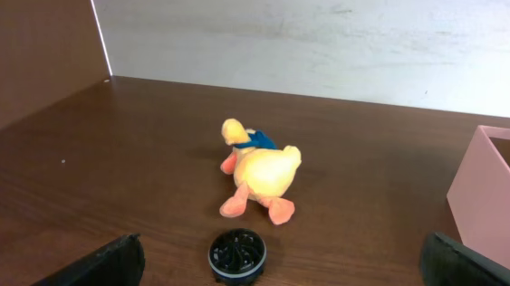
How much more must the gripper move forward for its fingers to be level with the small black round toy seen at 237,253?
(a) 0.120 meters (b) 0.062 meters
a
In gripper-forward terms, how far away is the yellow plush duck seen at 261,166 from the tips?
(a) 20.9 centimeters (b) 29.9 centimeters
a
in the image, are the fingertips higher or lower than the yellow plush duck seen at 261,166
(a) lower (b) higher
a
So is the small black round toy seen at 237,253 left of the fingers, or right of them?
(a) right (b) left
b
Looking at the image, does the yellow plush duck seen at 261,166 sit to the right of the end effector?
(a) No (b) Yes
a
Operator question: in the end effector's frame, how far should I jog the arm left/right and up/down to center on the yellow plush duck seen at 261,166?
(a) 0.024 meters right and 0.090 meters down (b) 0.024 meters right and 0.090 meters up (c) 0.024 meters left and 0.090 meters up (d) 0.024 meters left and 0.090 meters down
d
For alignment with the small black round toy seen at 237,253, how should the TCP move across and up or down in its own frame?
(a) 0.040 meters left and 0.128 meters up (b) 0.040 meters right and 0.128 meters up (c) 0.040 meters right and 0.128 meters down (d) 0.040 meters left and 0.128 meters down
d
